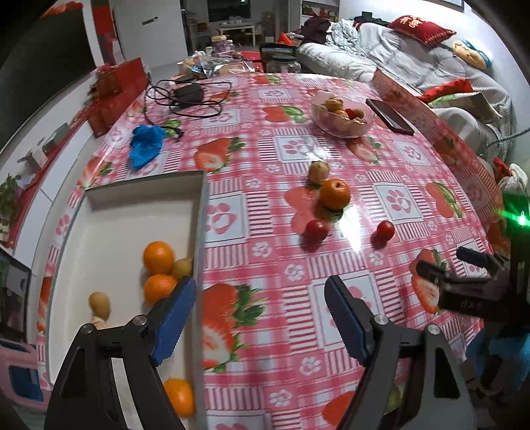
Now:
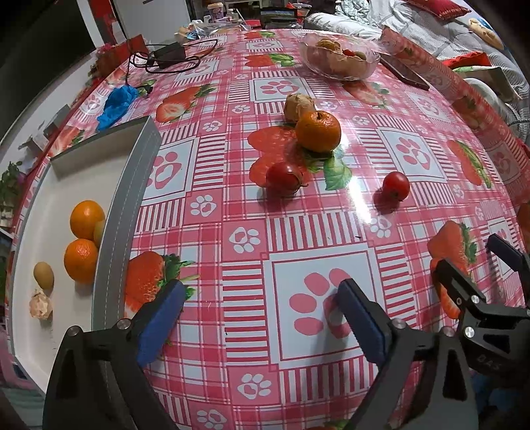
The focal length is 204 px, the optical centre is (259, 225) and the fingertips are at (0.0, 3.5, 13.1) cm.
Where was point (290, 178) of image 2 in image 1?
[321, 231]
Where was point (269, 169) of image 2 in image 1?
[306, 224]
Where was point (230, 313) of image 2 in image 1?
[290, 320]
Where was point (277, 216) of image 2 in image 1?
[313, 256]
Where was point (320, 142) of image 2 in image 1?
[337, 203]
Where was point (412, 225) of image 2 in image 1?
[397, 255]
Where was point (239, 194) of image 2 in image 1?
[286, 241]
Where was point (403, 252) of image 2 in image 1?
[392, 273]
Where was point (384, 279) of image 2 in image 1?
[381, 291]
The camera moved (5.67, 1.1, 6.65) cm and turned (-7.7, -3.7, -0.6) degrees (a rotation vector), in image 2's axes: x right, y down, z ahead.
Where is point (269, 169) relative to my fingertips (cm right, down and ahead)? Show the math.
Match in image 1: (306, 224)
Lens distortion: small
Corrected for the turn = (306, 224) rotated by (7.7, 3.7, 0.6) degrees = (321, 197)
Disparity in x = 321 - 269 = 52 px
Pixels from centre = 321 - 259 = 62 px
Depth = (focal length * move right - pixels from centre * move ahead) / disparity = (204 * 5.67 - 62 * 6.65) / 52 = (1156.68 - 412.3) / 52 = 744.38 / 52 = 14.3 cm
Right of the camera = (x - centre x) * depth / focal length = (269 - 259) * 14.3 / 204 = 0.7 cm
Down from the camera = (y - centre y) * depth / focal length = (169 - 225) * 14.3 / 204 = -3.9 cm
From the fingertips = (right, down, depth) - fingertips = (0.7, -3.9, 14.3) - (0.0, 3.5, 13.1) = (0.7, -7.4, 1.2) cm
Between the fingers? no
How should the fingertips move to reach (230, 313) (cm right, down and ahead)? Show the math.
Match in image 1: (290, 320)
Lens distortion: too large to triangulate
Depth by eye: about 11.3 cm
Right of the camera: about -1.8 cm
Down from the camera: about 5.3 cm
From the fingertips = (right, down, depth) - fingertips = (-1.8, 5.3, 11.3) - (0.0, 3.5, 13.1) = (-1.8, 1.8, -1.8) cm
Between the fingers? maybe
